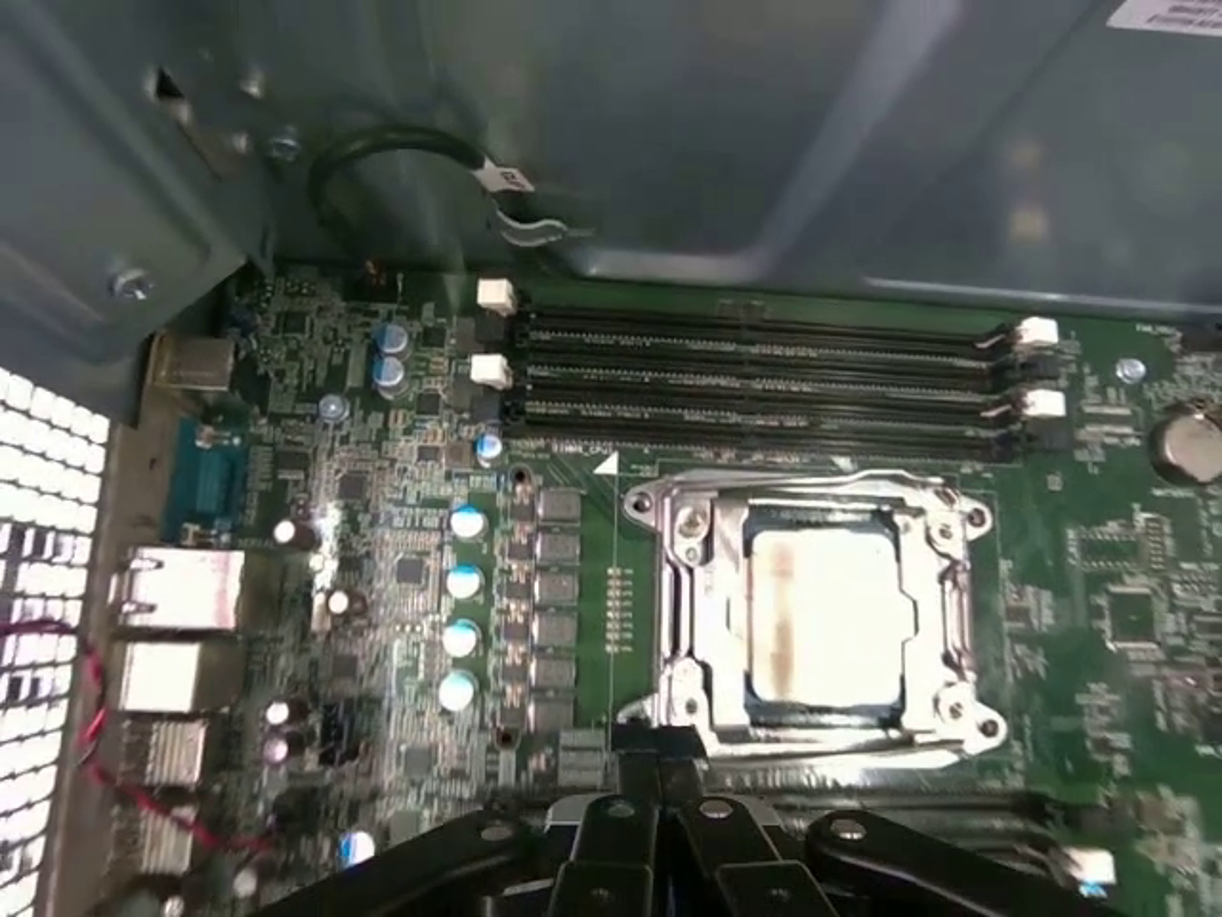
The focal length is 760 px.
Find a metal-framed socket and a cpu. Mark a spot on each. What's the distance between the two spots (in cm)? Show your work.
Metal-framed socket: at (697, 631), depth ≈ 19.3 cm
Cpu: at (825, 616), depth ≈ 19.5 cm
Offset in the image plane ≈ 3.4 cm
Depth offset = 19.5 − 19.3 = 0.2 cm
Distance = √(offset in the image plane² + depth offset²) = √(3.4² + 0.2²) = 3.4 cm
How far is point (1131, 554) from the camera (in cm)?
21.5
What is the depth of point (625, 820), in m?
0.111
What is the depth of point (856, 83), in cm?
14.2
